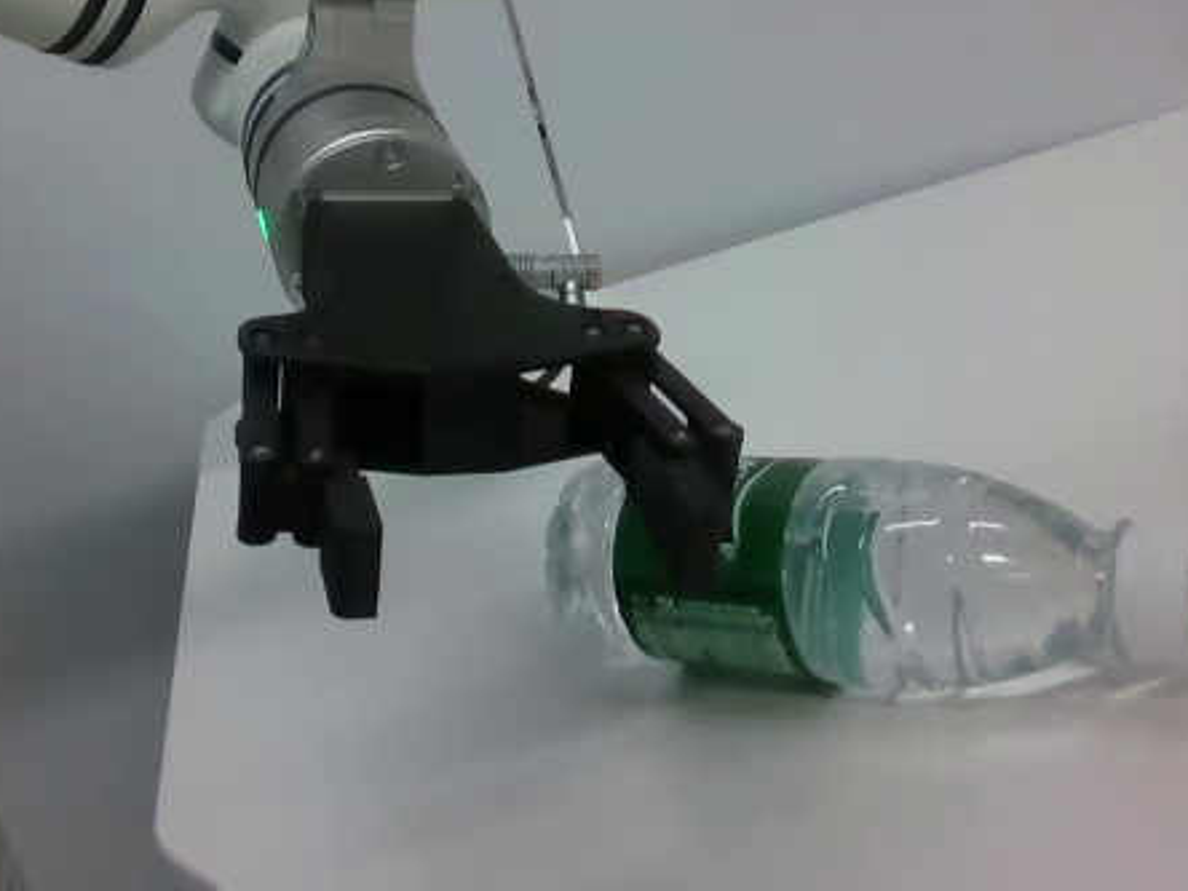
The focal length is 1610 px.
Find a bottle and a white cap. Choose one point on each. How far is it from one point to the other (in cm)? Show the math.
Bottle: at (868, 576), depth ≈ 41.0 cm
White cap: at (1165, 589), depth ≈ 37.6 cm
Gap in the image plane ≈ 6.0 cm
Depth gap = 41.0 − 37.6 = 3.4 cm
Distance = √(gap in the image plane² + depth gap²) = √(6.0² + 3.4²) = 6.9 cm
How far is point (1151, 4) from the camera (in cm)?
86.5
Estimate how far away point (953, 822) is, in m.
0.38
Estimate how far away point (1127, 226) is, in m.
0.73
